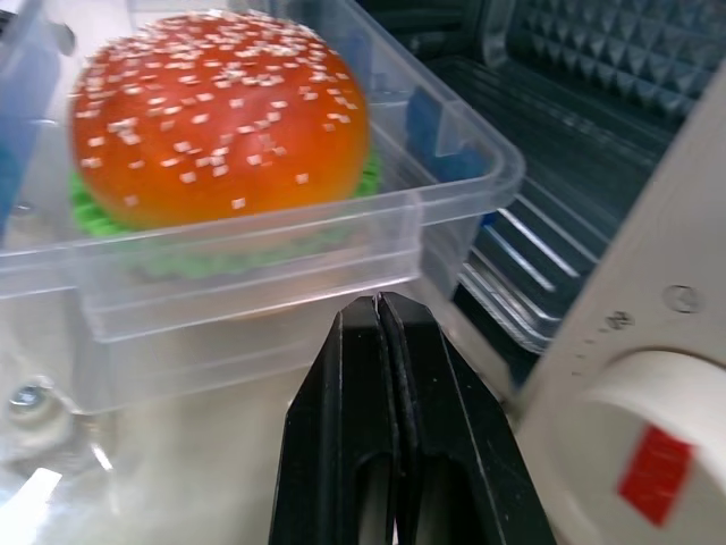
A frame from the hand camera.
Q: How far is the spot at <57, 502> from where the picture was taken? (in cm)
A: 16.3 cm.
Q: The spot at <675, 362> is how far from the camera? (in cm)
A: 10.3 cm.
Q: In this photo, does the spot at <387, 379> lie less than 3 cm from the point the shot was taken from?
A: No.
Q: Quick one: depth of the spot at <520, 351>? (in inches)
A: 7.4 in.
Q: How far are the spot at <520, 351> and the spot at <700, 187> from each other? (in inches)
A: 4.3 in.
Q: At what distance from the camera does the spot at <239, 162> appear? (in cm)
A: 12.8 cm.
